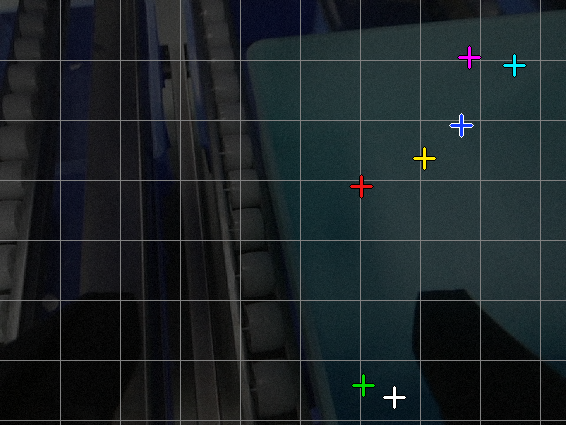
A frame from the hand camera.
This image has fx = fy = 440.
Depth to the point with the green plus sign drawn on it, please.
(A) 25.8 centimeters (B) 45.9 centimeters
(A)
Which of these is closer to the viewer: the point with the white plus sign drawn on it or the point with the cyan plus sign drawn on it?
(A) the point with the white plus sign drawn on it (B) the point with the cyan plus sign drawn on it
(A)
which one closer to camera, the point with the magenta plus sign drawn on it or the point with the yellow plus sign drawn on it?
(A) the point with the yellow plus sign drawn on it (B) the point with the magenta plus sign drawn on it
(B)
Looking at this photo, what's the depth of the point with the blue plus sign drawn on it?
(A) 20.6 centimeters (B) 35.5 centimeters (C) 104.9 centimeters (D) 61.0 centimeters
(B)
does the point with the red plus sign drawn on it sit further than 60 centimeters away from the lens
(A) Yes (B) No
(B)
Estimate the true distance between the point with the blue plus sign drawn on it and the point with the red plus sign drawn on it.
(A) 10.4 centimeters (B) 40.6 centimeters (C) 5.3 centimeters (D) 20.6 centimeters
(A)
